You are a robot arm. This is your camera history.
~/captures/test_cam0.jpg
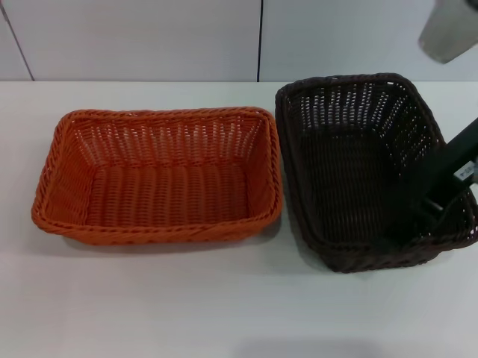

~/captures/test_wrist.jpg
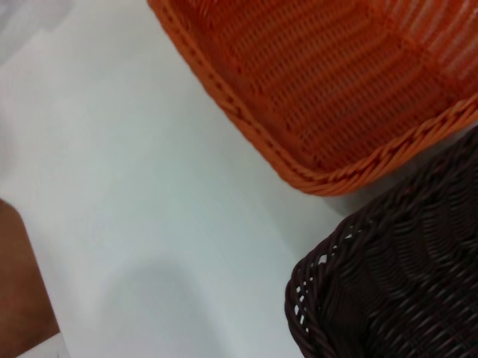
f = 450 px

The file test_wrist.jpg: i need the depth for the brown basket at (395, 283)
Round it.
The depth of the brown basket at (395, 283) is 30 centimetres.
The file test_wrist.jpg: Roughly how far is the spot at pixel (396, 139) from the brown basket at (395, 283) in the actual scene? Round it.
The actual distance between the spot at pixel (396, 139) and the brown basket at (395, 283) is close to 10 centimetres.
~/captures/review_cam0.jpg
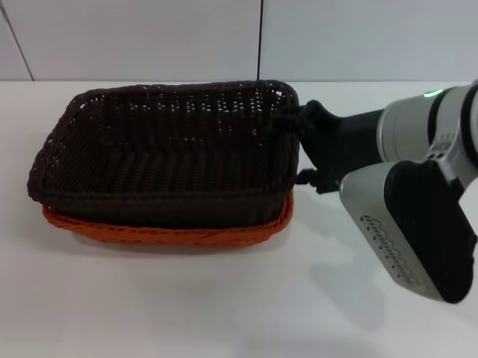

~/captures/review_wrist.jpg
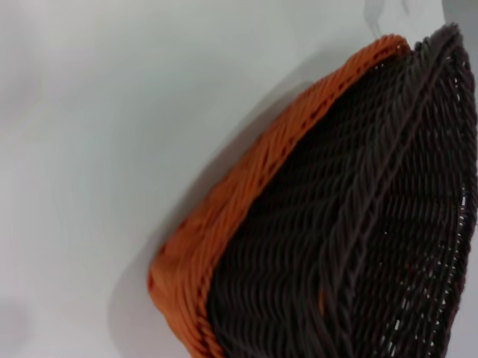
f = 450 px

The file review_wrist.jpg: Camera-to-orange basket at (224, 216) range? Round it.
The z-distance from the camera to the orange basket at (224, 216) is 26 centimetres.
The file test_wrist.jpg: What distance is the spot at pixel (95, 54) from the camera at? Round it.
The camera sees the spot at pixel (95, 54) at a depth of 46 centimetres.
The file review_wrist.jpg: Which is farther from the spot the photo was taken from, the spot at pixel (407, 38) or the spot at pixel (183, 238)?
Checking the spot at pixel (407, 38) against the spot at pixel (183, 238), the farther from the camera turns out to be the spot at pixel (407, 38).
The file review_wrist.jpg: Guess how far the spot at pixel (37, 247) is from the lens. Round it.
The spot at pixel (37, 247) lies at roughly 25 centimetres from the camera.
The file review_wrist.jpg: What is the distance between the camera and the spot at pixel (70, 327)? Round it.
The spot at pixel (70, 327) lies at roughly 27 centimetres from the camera.
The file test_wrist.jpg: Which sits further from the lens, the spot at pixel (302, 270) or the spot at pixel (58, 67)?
Out of the spot at pixel (58, 67) and the spot at pixel (302, 270), the one further from the camera is the spot at pixel (58, 67).
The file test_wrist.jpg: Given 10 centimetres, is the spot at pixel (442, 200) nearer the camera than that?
No
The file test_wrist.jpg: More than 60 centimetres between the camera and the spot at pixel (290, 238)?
No
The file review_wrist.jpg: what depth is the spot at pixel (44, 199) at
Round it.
The spot at pixel (44, 199) appears at a camera distance of 25 centimetres.
